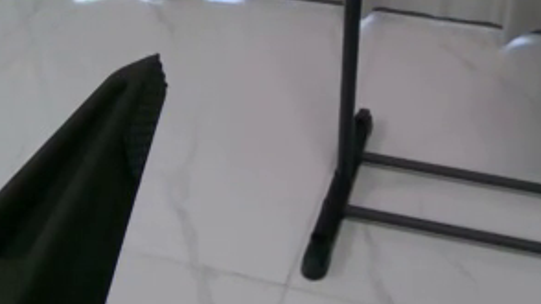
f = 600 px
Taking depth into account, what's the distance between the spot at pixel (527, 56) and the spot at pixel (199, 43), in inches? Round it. About 32 in.
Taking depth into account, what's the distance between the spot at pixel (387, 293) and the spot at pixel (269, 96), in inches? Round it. About 21 in.
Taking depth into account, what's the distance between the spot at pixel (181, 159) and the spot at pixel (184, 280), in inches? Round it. About 11 in.
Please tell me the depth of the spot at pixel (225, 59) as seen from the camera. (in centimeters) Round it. About 141 cm.
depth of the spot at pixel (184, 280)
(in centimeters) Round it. About 96 cm.
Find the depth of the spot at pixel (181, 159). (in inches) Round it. About 46 in.
